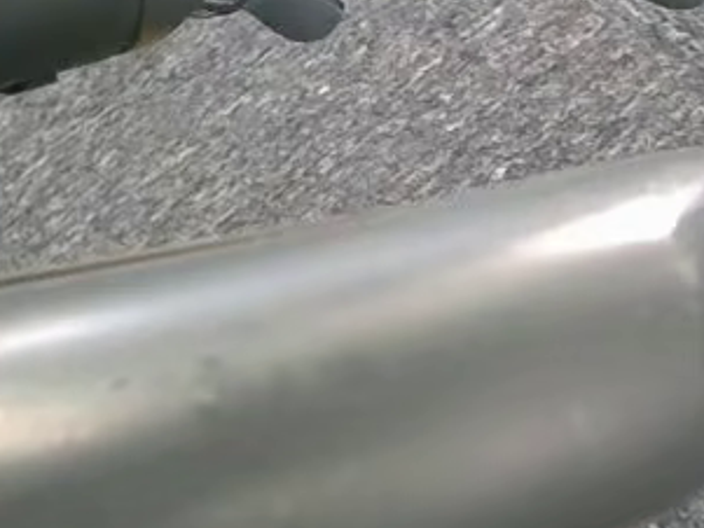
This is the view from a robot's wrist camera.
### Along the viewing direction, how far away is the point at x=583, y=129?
0.670 m.

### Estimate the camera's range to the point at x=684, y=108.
0.651 m.

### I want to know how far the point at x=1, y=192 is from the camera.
0.818 m.

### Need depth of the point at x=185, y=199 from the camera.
0.758 m.

